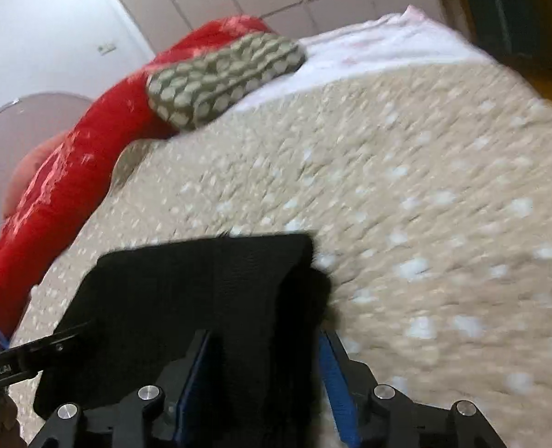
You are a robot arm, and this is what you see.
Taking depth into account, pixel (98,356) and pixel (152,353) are 0.05 m apart.
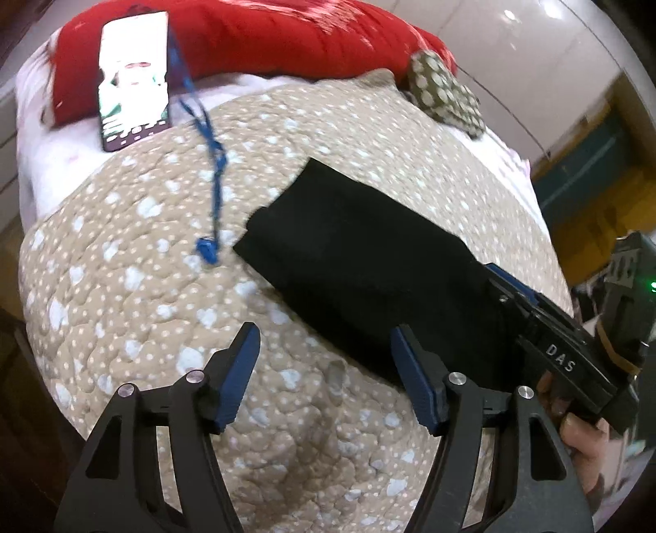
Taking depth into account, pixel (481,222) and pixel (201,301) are 0.40 m apart.
